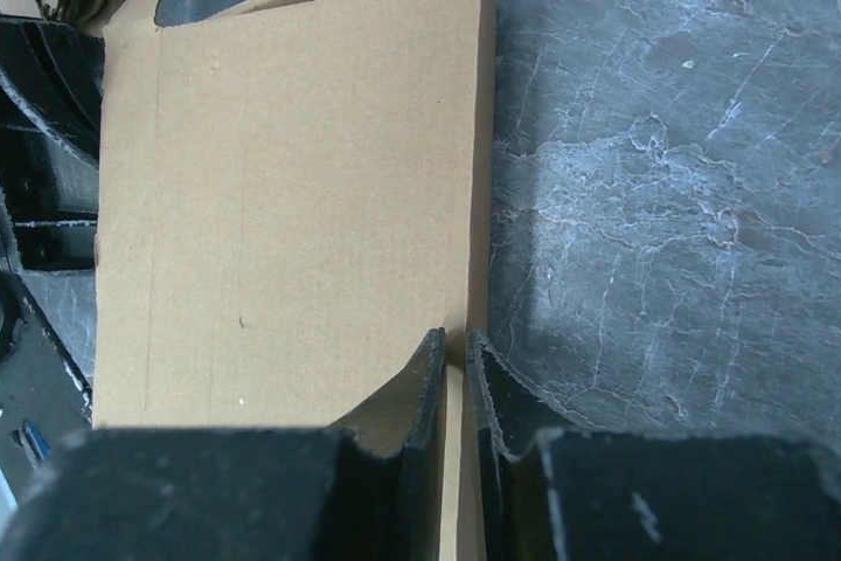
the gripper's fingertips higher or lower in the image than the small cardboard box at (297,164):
lower
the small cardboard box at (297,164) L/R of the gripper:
left
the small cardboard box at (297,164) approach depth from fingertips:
0.07 m
